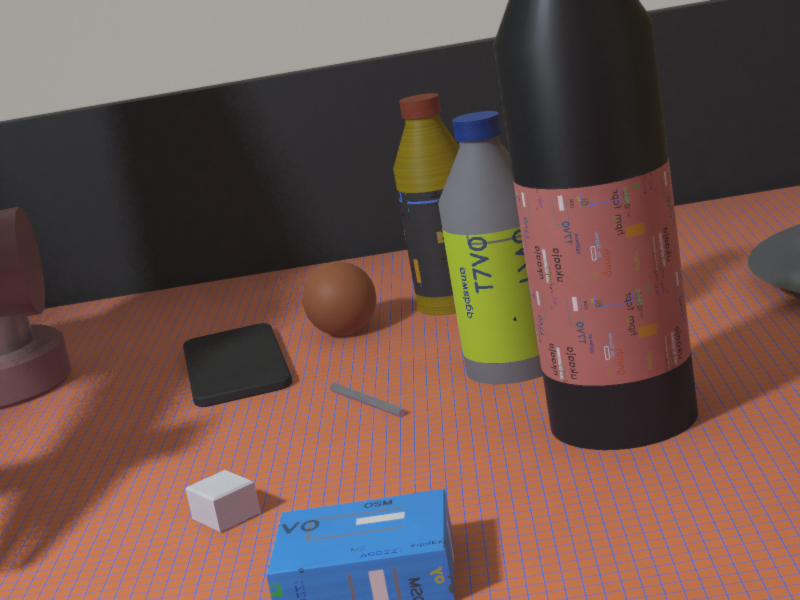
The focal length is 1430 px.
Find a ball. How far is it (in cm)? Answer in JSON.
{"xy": [339, 298], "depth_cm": 106.9}
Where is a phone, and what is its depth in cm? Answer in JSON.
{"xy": [235, 365], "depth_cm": 105.1}
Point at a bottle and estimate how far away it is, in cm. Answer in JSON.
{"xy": [421, 197], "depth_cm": 108.1}
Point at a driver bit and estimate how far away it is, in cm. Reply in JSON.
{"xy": [367, 400], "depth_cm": 94.7}
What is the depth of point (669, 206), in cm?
79.6
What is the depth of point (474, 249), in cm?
92.0
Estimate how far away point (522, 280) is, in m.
0.93
